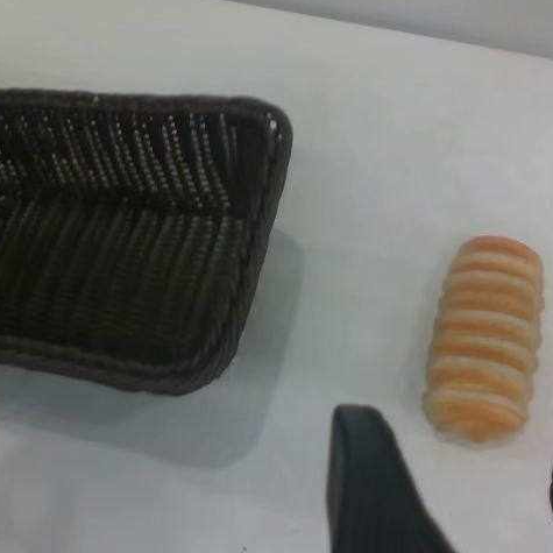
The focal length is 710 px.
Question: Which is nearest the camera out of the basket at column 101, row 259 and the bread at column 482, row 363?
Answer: The bread.

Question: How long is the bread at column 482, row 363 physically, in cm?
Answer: 13.7 centimetres.

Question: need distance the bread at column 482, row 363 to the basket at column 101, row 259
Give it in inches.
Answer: 11.2 inches.

